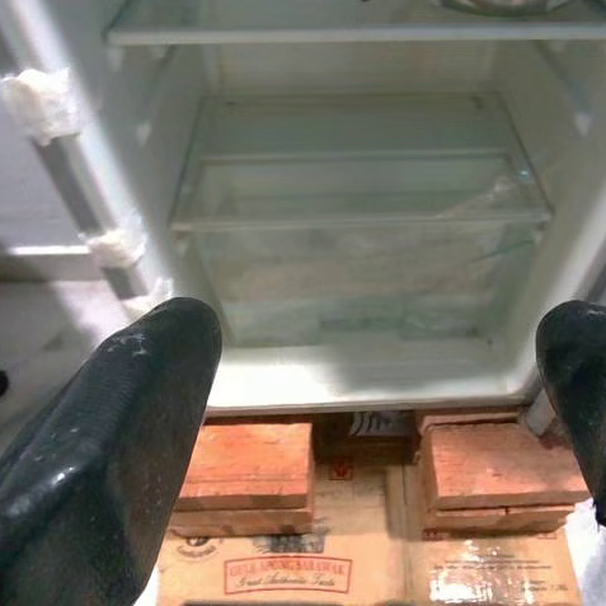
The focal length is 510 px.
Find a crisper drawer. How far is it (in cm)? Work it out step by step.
Location: (303, 285)
Edges: (215, 289), (520, 276)
Apparent span = √((520 − 215)² + (289 − 276)²) = 305 px
Actual span ≈ 35.2 cm
Depth = focal length × actual span / apparent span = 510 × 35.2 / 305 = 58.9 cm
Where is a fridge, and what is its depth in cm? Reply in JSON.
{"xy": [388, 238], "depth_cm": 53.2}
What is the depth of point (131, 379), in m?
0.07
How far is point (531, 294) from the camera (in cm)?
56.9
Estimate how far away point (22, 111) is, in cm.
30.3
